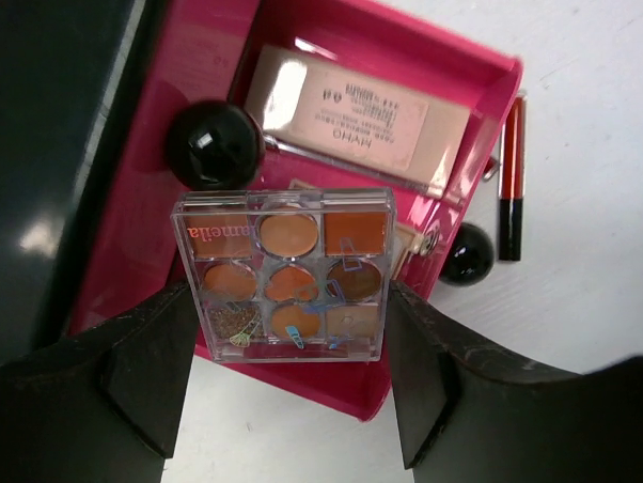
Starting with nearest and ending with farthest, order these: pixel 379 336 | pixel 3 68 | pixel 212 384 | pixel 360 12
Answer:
pixel 3 68 < pixel 379 336 < pixel 360 12 < pixel 212 384

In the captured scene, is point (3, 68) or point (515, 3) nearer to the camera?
point (3, 68)

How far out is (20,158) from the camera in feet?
0.34

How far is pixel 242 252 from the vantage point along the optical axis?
0.12 m

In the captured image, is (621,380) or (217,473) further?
(217,473)

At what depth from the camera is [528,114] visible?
266mm

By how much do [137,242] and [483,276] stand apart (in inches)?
5.93

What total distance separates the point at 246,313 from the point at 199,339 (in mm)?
63

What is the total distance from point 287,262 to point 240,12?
0.09 metres

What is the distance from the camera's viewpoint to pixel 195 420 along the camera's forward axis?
0.29 meters

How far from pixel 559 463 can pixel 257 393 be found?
10.29 inches

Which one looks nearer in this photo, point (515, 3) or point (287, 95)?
point (287, 95)

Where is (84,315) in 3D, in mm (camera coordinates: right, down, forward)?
(-67, 21, 115)

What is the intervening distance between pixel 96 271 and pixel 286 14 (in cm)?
14.6

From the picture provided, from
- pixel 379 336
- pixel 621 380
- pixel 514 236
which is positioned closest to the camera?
pixel 621 380

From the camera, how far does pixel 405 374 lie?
0.11 metres

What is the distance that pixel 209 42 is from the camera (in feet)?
0.43

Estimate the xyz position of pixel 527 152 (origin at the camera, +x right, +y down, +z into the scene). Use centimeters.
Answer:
(12.9, -5.6, 26.7)

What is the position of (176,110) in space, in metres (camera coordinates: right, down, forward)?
(-0.044, -0.040, 0.125)

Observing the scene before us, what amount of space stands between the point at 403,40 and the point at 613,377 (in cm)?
18.5

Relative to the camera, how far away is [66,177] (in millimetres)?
103

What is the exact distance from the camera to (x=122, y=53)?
102 millimetres

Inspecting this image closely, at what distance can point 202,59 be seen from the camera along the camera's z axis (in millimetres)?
129
